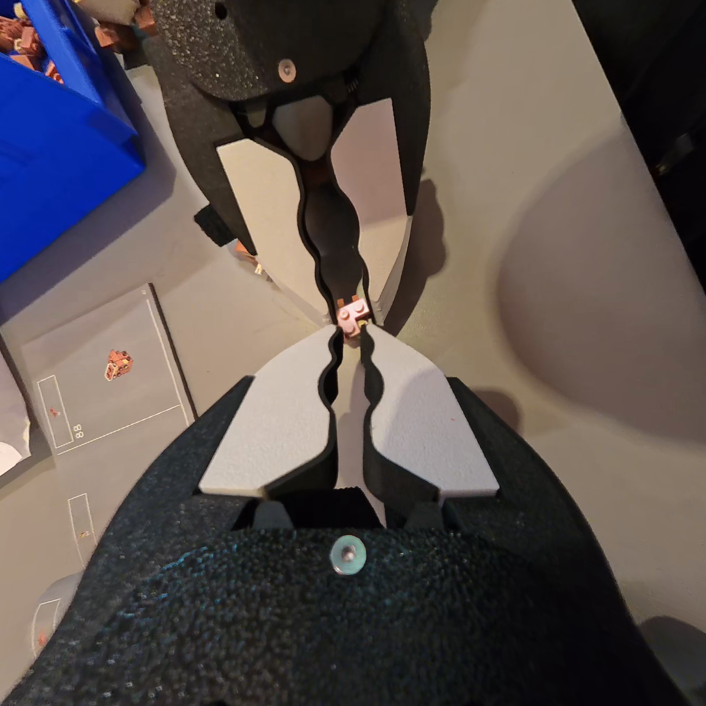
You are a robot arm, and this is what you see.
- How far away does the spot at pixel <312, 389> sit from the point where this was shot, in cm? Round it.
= 9
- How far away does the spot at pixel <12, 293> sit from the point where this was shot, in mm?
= 245
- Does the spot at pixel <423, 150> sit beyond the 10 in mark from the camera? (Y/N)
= N
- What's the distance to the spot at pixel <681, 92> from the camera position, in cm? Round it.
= 14
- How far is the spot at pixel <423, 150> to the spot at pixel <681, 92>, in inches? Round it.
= 6
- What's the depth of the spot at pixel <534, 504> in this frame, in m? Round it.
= 0.06
